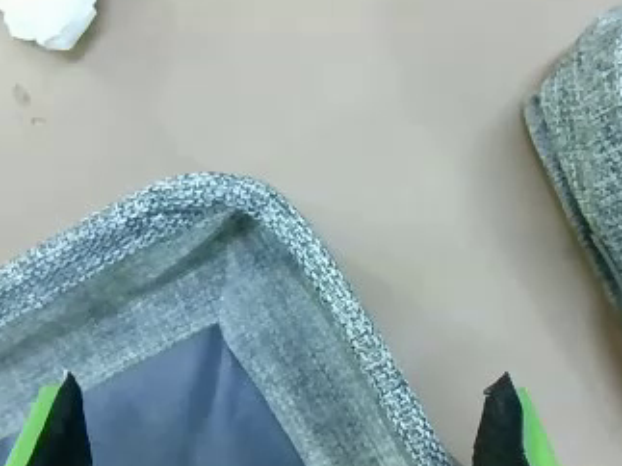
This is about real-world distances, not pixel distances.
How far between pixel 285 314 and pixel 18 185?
115mm

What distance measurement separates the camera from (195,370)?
23.2 cm

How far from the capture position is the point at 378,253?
0.238 m

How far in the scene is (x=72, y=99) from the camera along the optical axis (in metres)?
0.250

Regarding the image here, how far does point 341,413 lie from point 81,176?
0.413 feet

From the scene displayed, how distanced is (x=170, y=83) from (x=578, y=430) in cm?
19.2

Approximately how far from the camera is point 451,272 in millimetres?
236

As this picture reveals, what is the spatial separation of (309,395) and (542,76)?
0.139 m

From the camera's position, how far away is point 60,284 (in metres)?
0.166

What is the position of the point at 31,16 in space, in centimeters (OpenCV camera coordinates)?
(-9.5, -7.5, 22.0)

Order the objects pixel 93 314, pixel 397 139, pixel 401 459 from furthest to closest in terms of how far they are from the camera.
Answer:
pixel 397 139 > pixel 93 314 > pixel 401 459

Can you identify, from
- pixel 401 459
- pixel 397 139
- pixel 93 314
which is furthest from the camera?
pixel 397 139

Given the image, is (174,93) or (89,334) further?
(174,93)

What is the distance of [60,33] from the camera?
0.225m

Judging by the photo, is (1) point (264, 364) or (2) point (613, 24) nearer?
(2) point (613, 24)

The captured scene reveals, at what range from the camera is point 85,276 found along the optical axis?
0.550 feet

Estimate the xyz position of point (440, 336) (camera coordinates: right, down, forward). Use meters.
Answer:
(0.044, 0.035, 0.234)

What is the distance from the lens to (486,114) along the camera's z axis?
0.240 metres

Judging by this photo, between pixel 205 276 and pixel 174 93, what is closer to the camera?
pixel 205 276

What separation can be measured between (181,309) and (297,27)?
4.28 inches

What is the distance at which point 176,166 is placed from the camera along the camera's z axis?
24.5cm

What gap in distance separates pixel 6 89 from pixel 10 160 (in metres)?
0.029

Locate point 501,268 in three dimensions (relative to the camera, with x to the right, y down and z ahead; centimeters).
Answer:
(6.6, 1.2, 23.5)
